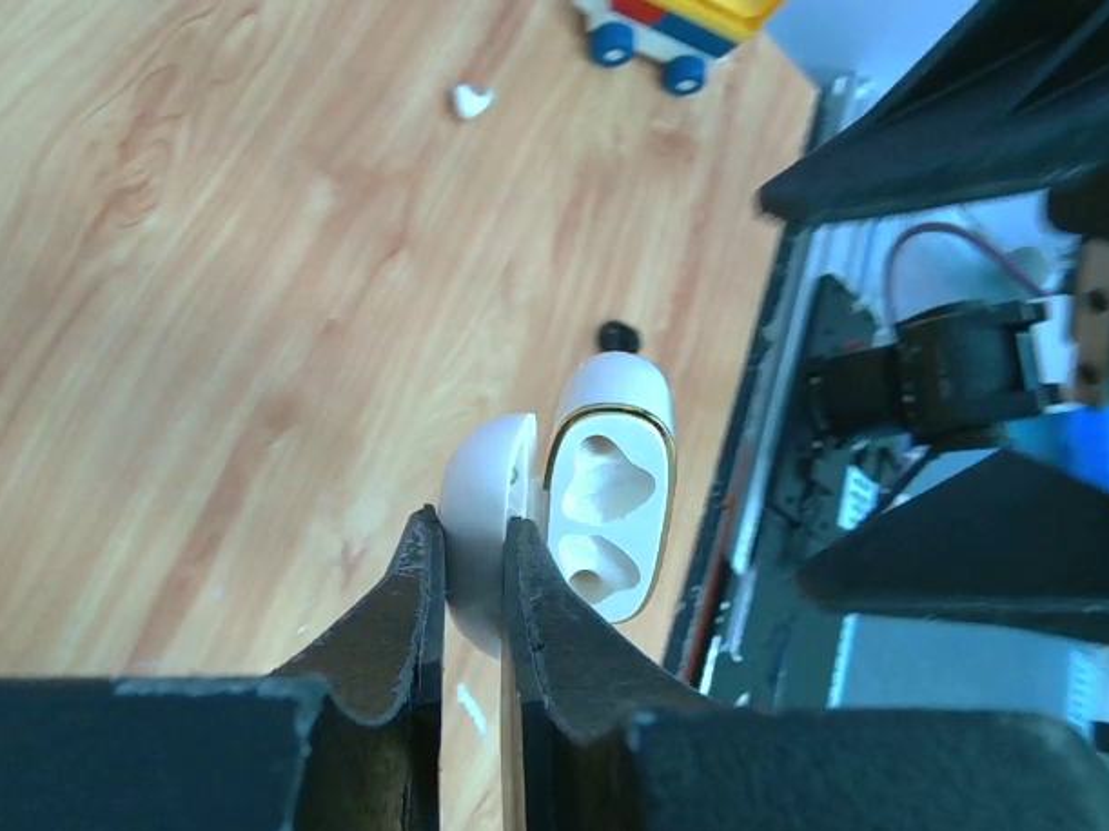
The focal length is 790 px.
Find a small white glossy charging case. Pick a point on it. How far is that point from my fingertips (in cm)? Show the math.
Where the fingertips would meet: at (478, 535), depth ≈ 14.9 cm
Small white glossy charging case: at (598, 499), depth ≈ 14.2 cm
Forward = object depth - fingertip depth = 14.2 - 14.9 = -0.7 cm
Right of the fingertips ≈ 2.2 cm
Down from the fingertips ≈ -0.7 cm
Distance = sqrt(forward^2 + right^2 + down^2) = sqrt((-0.7)^2 + 2.2^2 + (-0.7)^2) = 2.4 cm
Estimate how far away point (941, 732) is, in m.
0.034
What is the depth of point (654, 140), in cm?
51.7
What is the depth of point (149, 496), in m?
0.321
